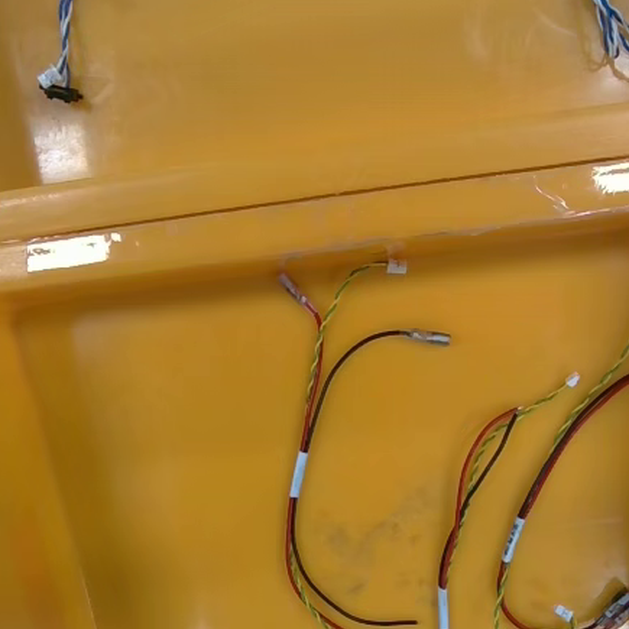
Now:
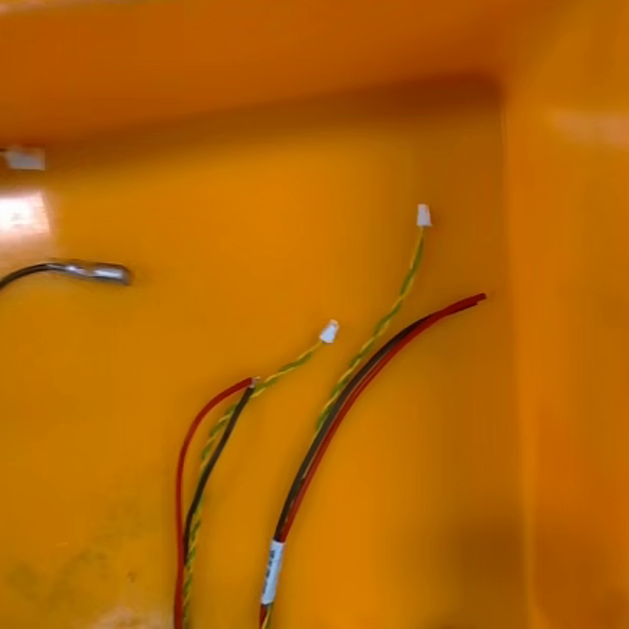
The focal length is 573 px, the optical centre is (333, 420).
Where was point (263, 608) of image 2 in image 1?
[504, 565]
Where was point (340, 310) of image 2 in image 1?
[579, 366]
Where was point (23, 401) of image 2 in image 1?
[364, 417]
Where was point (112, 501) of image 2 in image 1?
[410, 486]
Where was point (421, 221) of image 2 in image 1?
out of view
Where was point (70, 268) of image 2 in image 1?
[414, 334]
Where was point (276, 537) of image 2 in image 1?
[520, 515]
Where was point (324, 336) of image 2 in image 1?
[570, 382]
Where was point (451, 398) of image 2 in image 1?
out of view
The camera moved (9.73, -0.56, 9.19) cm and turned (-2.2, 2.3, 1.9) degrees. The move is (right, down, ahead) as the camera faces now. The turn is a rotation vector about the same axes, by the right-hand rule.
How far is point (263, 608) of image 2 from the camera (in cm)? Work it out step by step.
Same point in image 1: (504, 565)
Lens distortion: small
With the camera's turn undone = (504, 565) rotated by (2.2, -2.3, -1.9) degrees = (482, 535)
Disparity in x = 482 - 263 = 219 px
Pixels from centre = 482 - 333 = 149 px
Depth = (focal length * move right - pixels from centre * move ahead) / disparity = (573 * 9.73 - 149 * 9.19) / 219 = (5575.29 - 1369.31) / 219 = 4205.98 / 219 = 19.2 cm
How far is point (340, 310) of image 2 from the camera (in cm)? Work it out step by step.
Same point in image 1: (579, 366)
Lens distortion: small
With the camera's turn undone = (579, 366) rotated by (2.2, -2.3, -1.9) degrees = (551, 337)
Disparity in x = 551 - 340 = 211 px
Pixels from centre = 551 - 333 = 218 px
Depth = (focal length * move right - pixels from centre * move ahead) / disparity = (573 * 9.73 - 218 * 9.19) / 211 = (5575.29 - 2003.42) / 211 = 3571.87 / 211 = 16.9 cm
